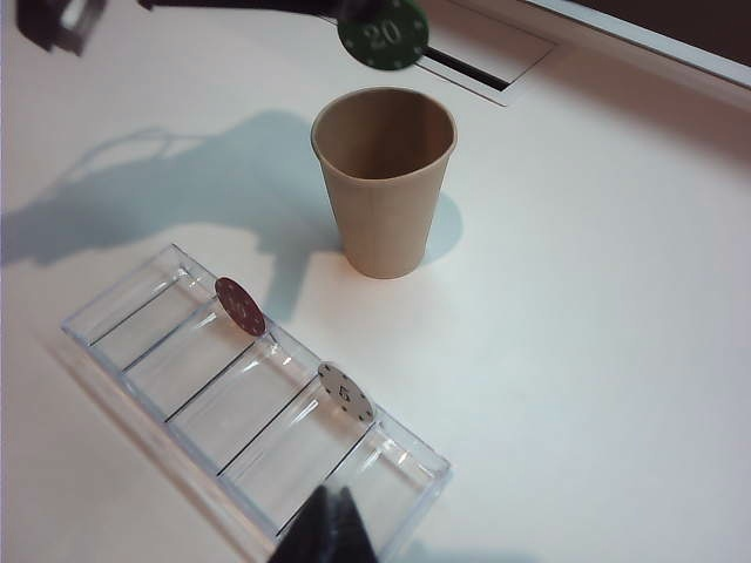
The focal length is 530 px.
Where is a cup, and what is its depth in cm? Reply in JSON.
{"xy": [386, 187], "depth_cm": 25.8}
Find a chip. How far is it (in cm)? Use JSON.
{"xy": [384, 31], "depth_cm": 22.1}
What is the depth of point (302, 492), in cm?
26.0
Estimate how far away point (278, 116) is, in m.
0.43
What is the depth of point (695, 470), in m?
0.26
